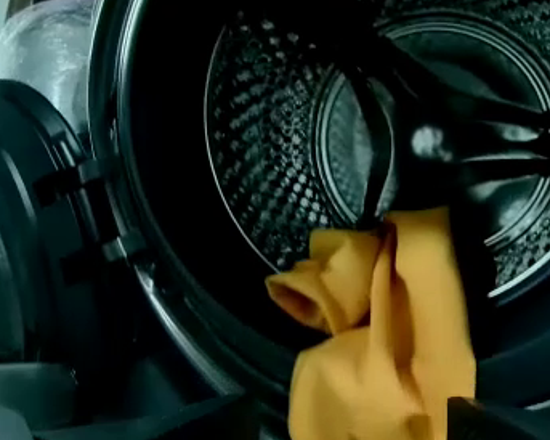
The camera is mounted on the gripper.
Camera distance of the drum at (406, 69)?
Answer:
0.41 m
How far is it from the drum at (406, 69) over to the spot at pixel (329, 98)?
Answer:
0.18 m
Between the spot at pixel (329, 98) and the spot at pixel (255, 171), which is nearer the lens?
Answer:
the spot at pixel (255, 171)
